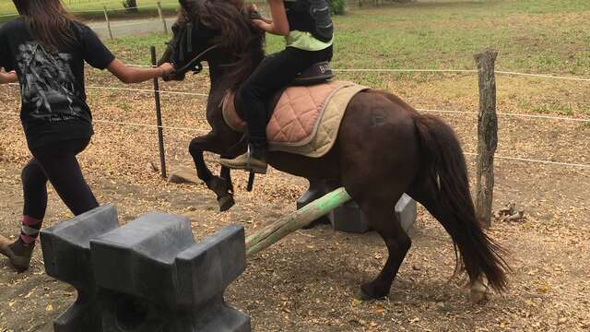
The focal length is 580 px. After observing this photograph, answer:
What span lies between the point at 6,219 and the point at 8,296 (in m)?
1.67

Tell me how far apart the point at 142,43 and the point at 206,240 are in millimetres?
15537

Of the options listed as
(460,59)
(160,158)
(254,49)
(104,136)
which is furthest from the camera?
(460,59)

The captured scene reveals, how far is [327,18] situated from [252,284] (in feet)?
6.04

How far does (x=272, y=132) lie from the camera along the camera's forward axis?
3.80 meters

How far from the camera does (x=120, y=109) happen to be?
9.80 meters

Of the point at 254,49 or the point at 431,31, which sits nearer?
the point at 254,49

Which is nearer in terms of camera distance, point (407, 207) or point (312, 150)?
point (312, 150)

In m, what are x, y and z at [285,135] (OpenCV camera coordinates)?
(-0.06, -0.20, 3.75)

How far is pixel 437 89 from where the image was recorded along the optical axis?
34.0 ft

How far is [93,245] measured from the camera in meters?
2.49

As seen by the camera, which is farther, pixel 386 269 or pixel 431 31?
pixel 431 31

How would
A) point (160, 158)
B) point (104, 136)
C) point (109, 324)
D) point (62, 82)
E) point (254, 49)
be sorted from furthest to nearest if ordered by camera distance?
point (104, 136), point (160, 158), point (254, 49), point (62, 82), point (109, 324)

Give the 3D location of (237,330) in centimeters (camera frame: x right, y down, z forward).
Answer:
(-26, 75, 268)

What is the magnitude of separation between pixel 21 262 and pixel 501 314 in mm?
3230

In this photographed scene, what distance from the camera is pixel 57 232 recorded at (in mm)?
2648

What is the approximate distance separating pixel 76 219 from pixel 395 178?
6.01 ft

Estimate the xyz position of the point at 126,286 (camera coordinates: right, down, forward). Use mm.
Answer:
(-717, 513, 2490)

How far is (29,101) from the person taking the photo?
329cm

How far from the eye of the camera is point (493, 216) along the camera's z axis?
17.1 ft

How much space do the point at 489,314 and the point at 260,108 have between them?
75.1 inches

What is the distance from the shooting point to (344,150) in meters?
3.64

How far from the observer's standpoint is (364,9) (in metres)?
29.6
